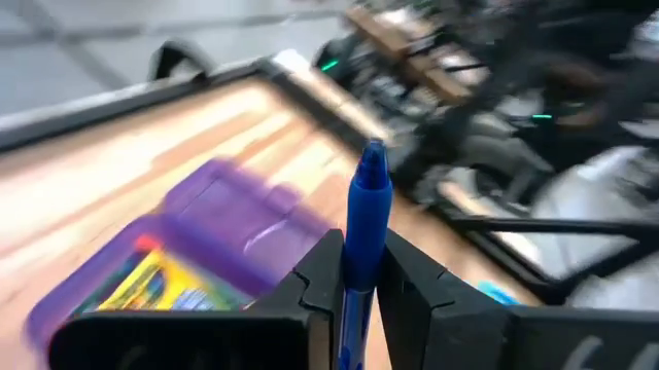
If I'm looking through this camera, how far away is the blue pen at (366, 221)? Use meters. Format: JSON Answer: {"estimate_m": 0.082}
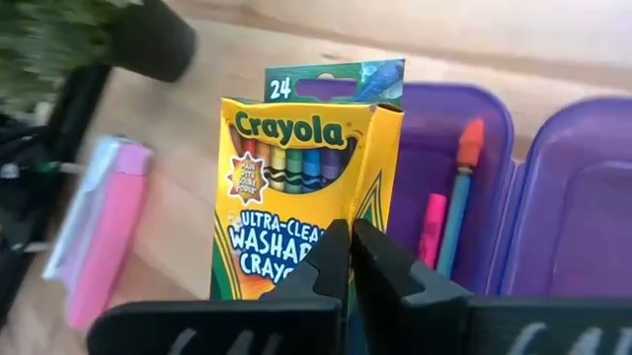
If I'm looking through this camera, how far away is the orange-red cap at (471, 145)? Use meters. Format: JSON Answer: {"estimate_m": 0.169}
